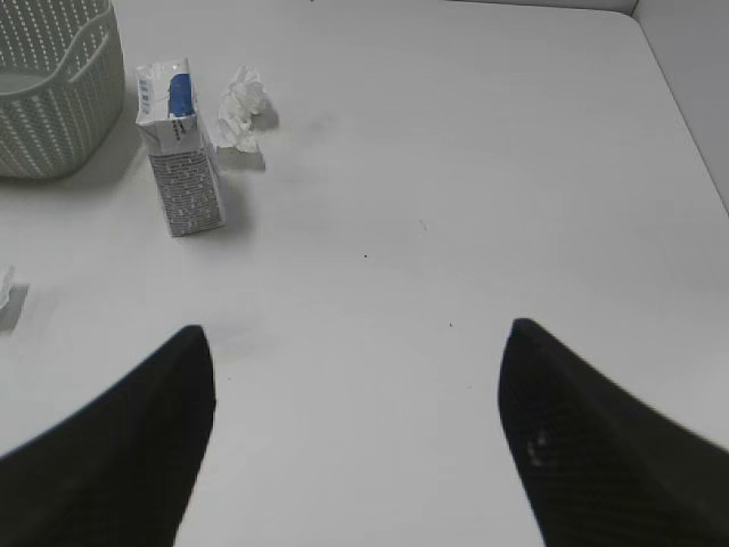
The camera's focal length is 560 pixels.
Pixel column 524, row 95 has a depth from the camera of 50cm.
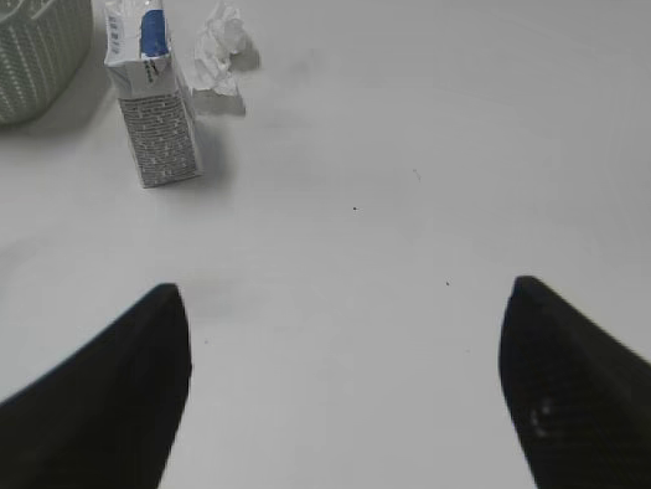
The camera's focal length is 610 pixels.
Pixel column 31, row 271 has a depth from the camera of 37cm.
